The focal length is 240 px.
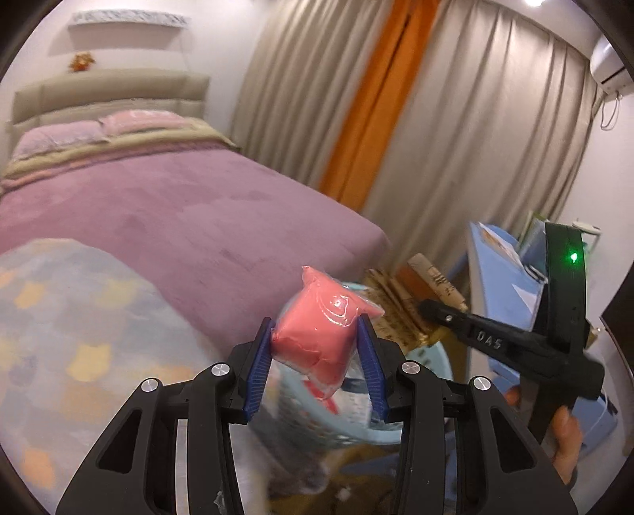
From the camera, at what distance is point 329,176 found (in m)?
1.823

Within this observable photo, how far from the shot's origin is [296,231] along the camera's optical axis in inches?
34.41

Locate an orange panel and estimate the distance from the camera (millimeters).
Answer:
(380, 100), 1398 millimeters

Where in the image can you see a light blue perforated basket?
(436, 360)

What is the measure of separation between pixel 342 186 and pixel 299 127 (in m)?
0.625

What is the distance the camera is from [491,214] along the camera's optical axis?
4.121 ft

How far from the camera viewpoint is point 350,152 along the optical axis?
64.64 inches

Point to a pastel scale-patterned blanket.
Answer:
[60,308]

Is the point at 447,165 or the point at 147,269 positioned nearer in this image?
the point at 147,269

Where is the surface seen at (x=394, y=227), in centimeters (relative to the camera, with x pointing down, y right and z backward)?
(-25.4, 54.9, -168.1)

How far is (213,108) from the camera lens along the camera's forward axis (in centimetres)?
193.4

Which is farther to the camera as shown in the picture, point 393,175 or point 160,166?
point 393,175

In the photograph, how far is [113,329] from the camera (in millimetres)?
175

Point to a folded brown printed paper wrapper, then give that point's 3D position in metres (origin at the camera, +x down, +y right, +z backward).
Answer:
(400,305), at (0.031, 0.061, -0.171)

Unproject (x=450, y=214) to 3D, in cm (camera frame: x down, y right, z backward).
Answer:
(-32.3, 88.4, -143.3)

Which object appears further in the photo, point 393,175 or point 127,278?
point 393,175

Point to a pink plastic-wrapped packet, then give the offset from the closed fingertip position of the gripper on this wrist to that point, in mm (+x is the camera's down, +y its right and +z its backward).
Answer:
[317,336], offset (-1, 0, 22)

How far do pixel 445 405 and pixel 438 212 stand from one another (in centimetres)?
165.1

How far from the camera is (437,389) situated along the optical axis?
6.2 cm

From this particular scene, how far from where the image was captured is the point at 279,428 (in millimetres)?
376

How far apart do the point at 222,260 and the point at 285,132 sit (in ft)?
5.558

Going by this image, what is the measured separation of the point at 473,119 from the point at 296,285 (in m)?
1.514
